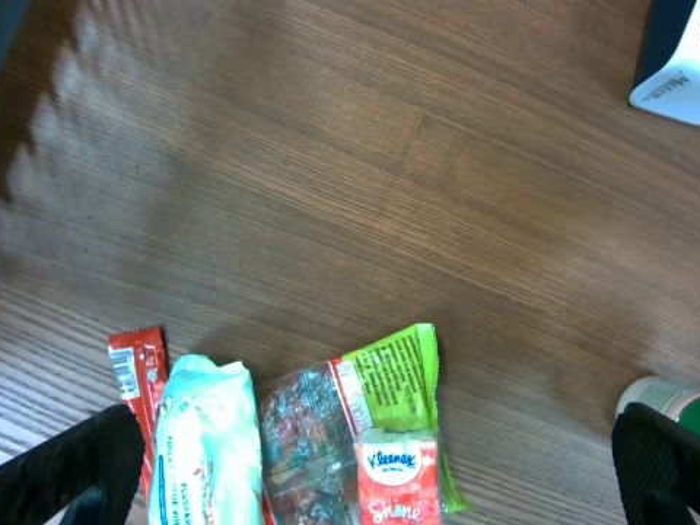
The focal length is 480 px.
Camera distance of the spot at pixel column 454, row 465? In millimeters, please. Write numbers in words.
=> three hundred forty-nine millimetres
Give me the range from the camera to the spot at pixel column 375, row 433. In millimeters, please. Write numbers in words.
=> three hundred two millimetres
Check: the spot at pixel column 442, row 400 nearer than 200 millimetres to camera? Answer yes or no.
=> no
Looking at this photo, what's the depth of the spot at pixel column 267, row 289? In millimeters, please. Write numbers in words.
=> three hundred thirty-five millimetres
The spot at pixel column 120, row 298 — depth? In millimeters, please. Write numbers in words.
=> three hundred twenty-four millimetres
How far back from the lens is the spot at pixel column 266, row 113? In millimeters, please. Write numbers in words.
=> three hundred thirty-six millimetres
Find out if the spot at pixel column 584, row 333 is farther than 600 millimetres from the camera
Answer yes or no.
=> no
